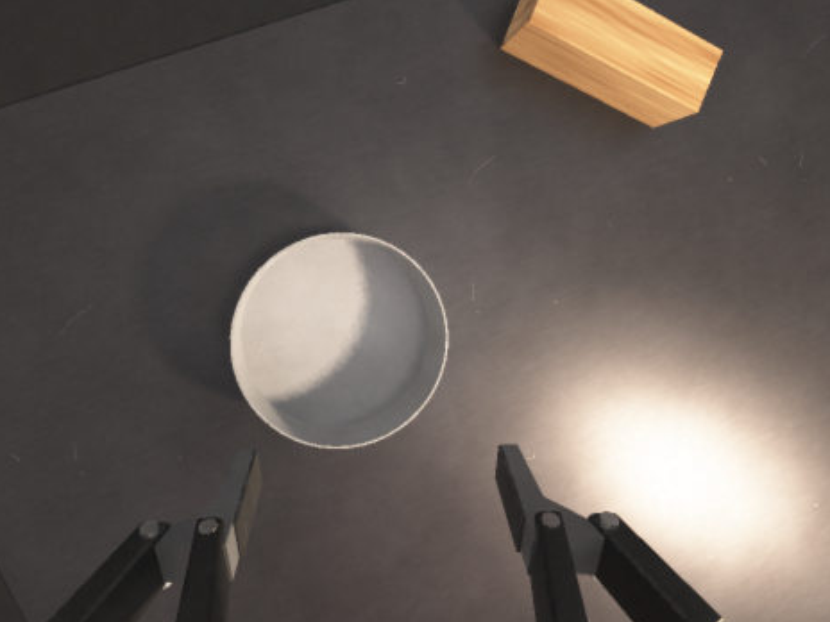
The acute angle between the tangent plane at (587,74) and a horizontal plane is 90°.
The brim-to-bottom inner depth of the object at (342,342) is 1.1 in.
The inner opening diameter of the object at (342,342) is 4.1 in.
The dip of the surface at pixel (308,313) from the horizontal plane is 0°.
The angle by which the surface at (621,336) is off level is 0°.
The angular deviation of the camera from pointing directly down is 15°.
